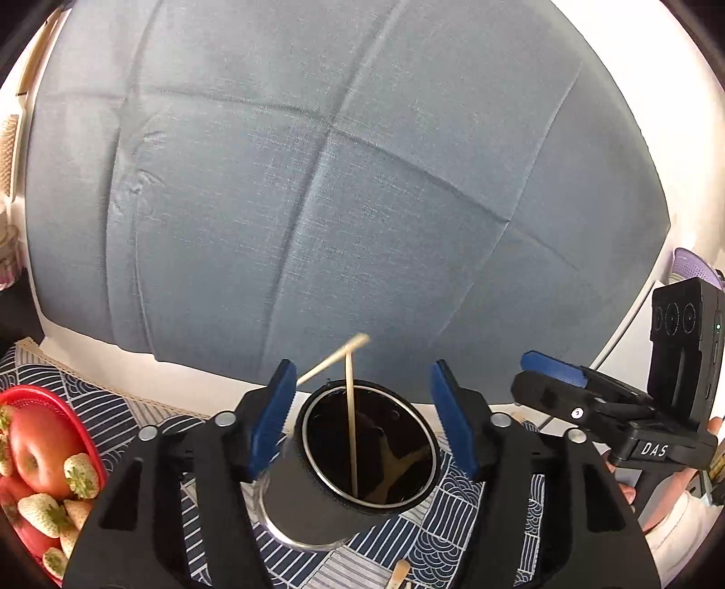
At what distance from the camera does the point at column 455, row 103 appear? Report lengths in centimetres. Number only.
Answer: 19.4
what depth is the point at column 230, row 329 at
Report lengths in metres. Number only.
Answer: 0.277
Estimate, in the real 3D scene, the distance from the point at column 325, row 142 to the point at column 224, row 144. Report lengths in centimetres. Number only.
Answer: 8.1
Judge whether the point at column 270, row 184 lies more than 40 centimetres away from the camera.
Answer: No
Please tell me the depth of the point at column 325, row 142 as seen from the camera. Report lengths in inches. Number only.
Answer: 7.7
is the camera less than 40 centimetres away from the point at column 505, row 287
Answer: Yes
